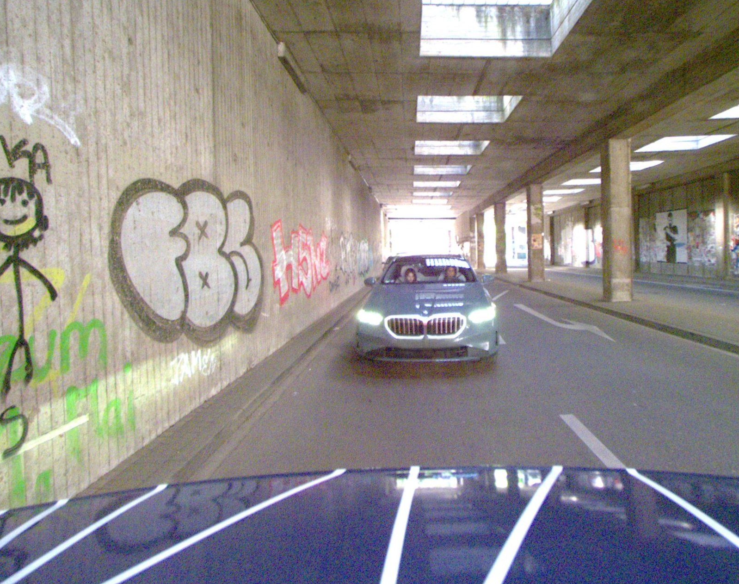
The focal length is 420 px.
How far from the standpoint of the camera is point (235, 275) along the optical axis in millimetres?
5281

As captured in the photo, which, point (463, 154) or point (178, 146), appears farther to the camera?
point (463, 154)

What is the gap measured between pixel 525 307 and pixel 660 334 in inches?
176

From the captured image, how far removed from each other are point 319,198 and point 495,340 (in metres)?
6.09

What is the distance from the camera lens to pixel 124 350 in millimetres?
3367

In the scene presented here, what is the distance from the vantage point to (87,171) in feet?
9.72

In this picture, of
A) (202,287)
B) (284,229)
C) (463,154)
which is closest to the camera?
(202,287)

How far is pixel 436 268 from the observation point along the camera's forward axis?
7.08 meters

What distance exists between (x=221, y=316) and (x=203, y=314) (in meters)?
0.42

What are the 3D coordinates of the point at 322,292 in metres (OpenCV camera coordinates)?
(-1.05, -0.03, 10.26)

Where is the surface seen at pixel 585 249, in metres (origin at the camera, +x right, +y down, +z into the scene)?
(16.45, -3.24, 30.03)

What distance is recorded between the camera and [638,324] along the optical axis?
7774 millimetres

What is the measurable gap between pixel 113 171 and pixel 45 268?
888mm

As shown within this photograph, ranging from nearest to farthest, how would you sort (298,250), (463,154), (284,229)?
(284,229) < (298,250) < (463,154)

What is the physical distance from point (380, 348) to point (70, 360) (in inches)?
118

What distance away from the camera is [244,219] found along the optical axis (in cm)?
553

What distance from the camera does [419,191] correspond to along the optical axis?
74.5 ft

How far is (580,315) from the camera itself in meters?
9.67

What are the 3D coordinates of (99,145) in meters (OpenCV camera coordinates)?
(-1.85, -1.03, 3.08)

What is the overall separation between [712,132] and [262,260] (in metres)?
12.8

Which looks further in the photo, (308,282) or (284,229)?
(308,282)

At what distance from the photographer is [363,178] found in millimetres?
18688

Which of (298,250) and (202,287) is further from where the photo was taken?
(298,250)
